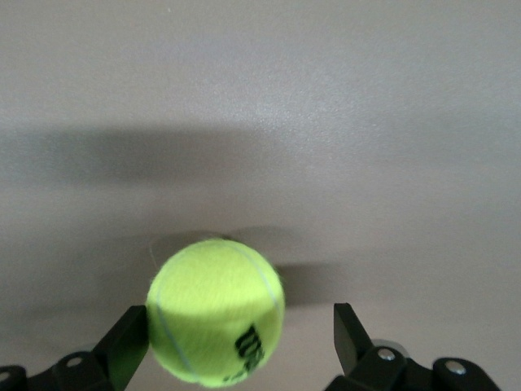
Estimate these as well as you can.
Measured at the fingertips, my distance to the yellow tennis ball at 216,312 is 3.5 cm.
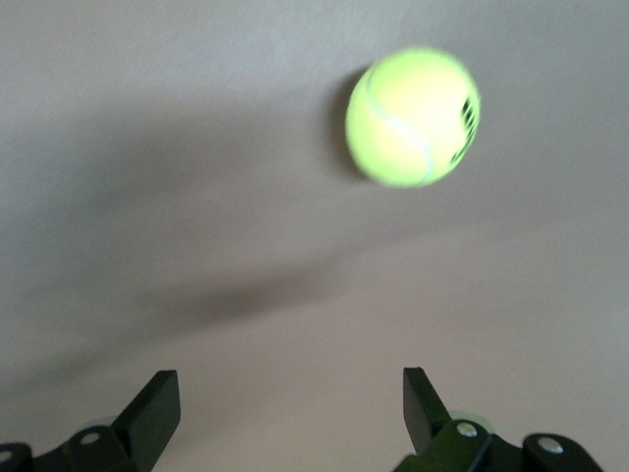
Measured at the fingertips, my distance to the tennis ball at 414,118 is 12.8 cm.
